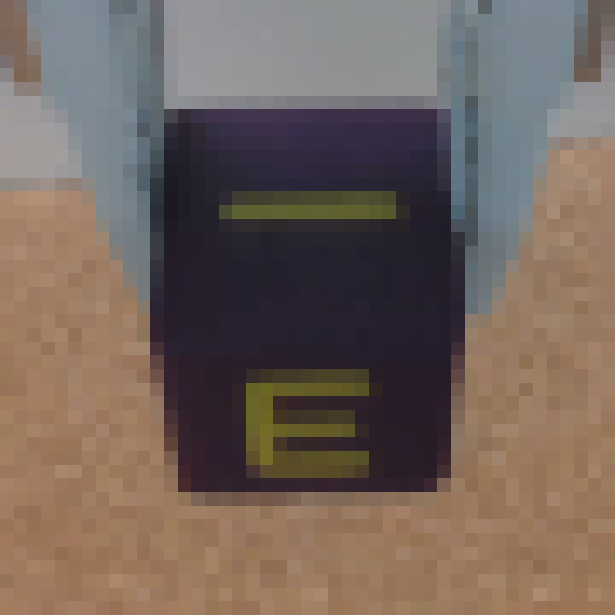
what is distance of point (485, 553) to the camera
I need it in centimeters. Answer in a sentence.
=> Point (485, 553) is at a depth of 41.4 centimetres.
depth of point (34, 526)
I need it in centimeters. Answer in a sentence.
=> From the viewpoint of this photo, point (34, 526) is 41.9 centimetres away.
Measure point (198, 47) to point (485, 553), straight line. I need it in centimeters. Answer in a sentence.
=> Point (198, 47) and point (485, 553) sit about 21.3 centimetres from each other.
Please tell me the depth of point (567, 252) as seen from the camera. I need it in centimeters. Answer in a sentence.
=> Point (567, 252) sits 50.0 centimetres from the camera.
How far back from the lens is point (403, 47) (centimeters)? Answer in a sentence.
=> Point (403, 47) sits 51.7 centimetres from the camera.
For this image, determine the depth of point (198, 47). I need it in centimeters. Answer in a sentence.
=> Point (198, 47) appears at a camera distance of 51.5 centimetres.
How far away does point (580, 512) sit from the point where this was shot (centimeters)? Answer in a sentence.
=> The camera is separated from point (580, 512) by 42.4 centimetres.
Let me know whether point (20, 485) is farther from the camera than 21 centimetres.
=> yes
